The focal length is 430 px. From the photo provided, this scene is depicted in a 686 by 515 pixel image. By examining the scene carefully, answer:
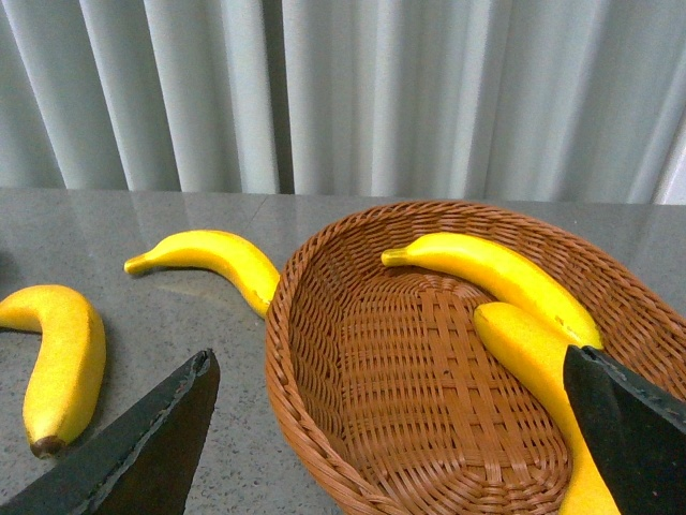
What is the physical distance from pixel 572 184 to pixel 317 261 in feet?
1.543

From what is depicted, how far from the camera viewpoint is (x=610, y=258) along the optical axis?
332 mm

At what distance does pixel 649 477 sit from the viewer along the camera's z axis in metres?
0.076

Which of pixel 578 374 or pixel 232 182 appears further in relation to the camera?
pixel 232 182

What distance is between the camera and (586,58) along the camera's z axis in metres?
0.539

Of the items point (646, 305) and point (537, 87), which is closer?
point (646, 305)

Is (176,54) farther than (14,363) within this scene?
Yes

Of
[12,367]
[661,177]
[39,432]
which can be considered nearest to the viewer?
[39,432]

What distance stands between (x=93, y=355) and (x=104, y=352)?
0.054ft

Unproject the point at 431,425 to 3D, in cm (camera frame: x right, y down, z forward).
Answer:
(5.4, 10.0, 26.3)

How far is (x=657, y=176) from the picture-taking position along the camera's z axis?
23.61 inches

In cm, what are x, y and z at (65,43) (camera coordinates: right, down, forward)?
(-37.3, -29.5, 56.8)

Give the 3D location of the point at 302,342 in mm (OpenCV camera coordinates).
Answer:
(-27, 52, 276)

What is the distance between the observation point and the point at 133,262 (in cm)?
42.6

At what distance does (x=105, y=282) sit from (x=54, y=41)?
0.374 metres

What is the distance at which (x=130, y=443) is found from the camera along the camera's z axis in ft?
0.222

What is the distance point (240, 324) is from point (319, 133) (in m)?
0.344

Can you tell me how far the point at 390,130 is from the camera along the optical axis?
1.943ft

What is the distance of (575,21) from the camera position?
523 millimetres

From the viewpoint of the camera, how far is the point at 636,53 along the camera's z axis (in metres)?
0.541

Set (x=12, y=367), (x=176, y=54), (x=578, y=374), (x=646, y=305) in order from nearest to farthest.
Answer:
(x=578, y=374) → (x=646, y=305) → (x=12, y=367) → (x=176, y=54)

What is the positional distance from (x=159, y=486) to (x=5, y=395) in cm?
30.9

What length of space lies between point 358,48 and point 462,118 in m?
0.168
